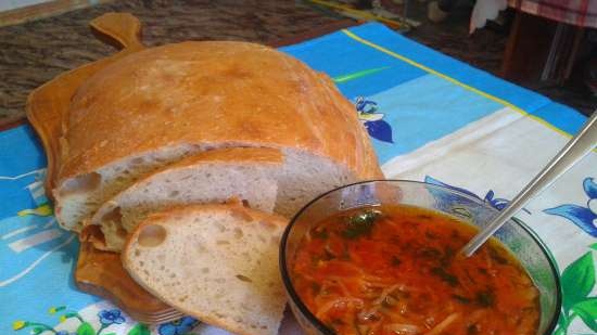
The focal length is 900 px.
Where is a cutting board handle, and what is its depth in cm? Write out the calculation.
Position in the image: (118, 30)
Opposite edges: (90, 22), (140, 37)
Size in pixels = √((140 − 90)² + (37 − 22)²) = 52 px
True size ≈ 4.8 cm
Depth = focal length × true size ÷ size in pixels = 900 × 4.8 ÷ 52 = 83.1 cm
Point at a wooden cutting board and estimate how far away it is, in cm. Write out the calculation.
Position in the image: (50, 132)
Opposite edges: (91, 22), (115, 304)
Size in pixels = √((115 − 91)² + (304 − 22)²) = 283 px
True size ≈ 22.0 cm
Depth = focal length × true size ÷ size in pixels = 900 × 22.0 ÷ 283 = 70.0 cm
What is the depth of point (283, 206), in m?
0.635
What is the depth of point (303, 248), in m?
0.542
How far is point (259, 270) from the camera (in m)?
0.575
